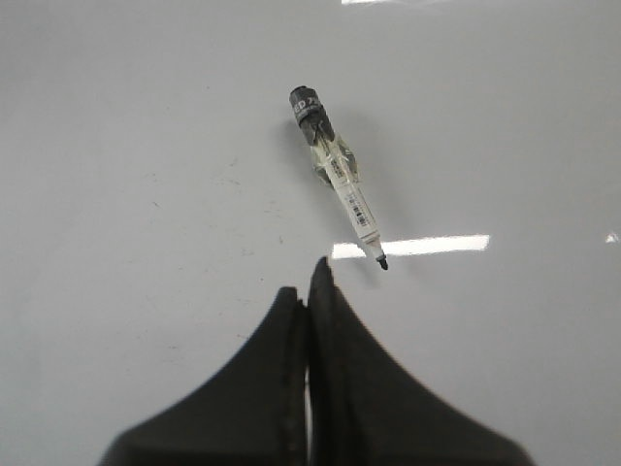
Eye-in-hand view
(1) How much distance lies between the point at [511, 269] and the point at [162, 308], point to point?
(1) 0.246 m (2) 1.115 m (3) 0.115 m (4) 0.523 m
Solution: (1)
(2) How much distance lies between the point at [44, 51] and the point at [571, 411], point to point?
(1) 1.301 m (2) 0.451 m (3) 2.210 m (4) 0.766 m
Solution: (2)
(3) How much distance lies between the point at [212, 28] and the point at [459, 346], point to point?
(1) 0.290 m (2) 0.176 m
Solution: (1)
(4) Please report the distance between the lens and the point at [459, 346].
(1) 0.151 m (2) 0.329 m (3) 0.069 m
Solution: (2)
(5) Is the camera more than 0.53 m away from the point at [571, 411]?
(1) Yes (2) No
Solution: (2)
